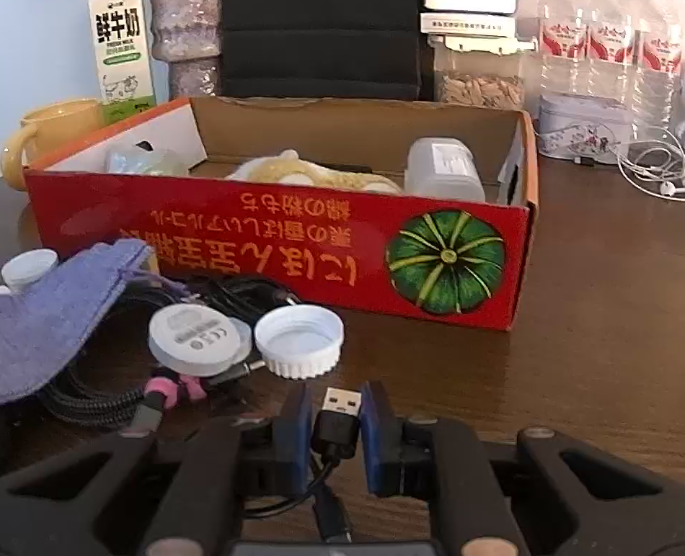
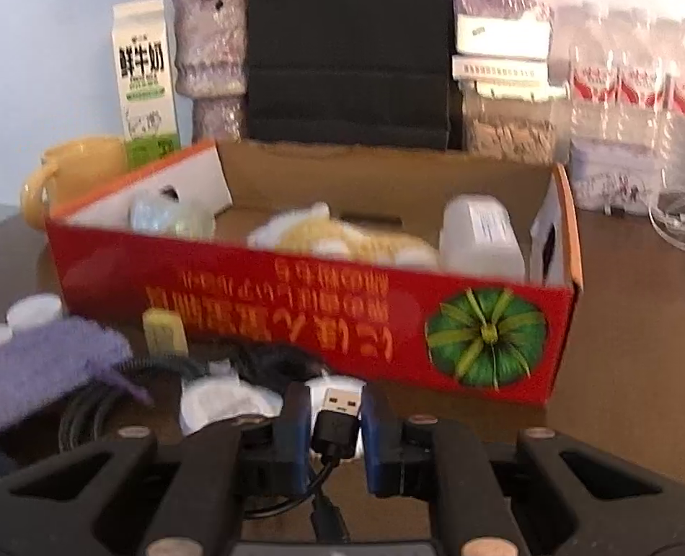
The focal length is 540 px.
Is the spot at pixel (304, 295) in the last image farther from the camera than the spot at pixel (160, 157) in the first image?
No
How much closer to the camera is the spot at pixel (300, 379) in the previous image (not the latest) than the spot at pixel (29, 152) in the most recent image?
769 mm
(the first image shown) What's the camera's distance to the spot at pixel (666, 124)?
~569 mm
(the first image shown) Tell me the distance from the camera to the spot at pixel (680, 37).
~511 mm
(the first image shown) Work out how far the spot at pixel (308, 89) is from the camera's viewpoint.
~631 mm
